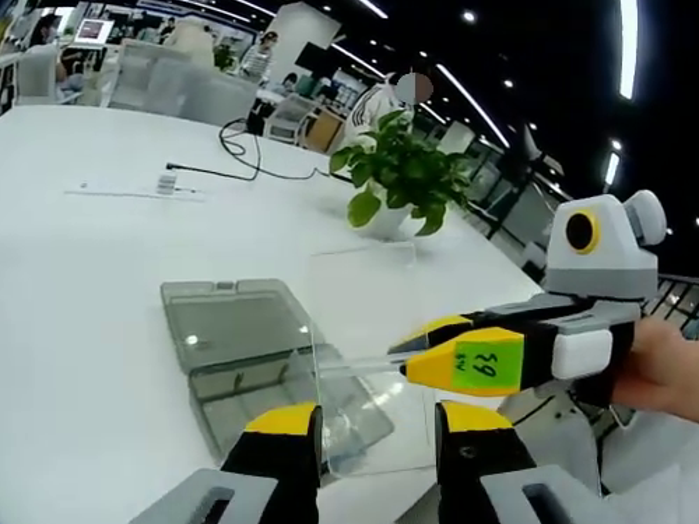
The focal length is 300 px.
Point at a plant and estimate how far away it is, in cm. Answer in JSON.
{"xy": [422, 178], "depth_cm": 63.4}
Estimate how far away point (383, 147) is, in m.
0.668
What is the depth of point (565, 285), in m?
0.168
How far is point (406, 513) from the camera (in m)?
0.227
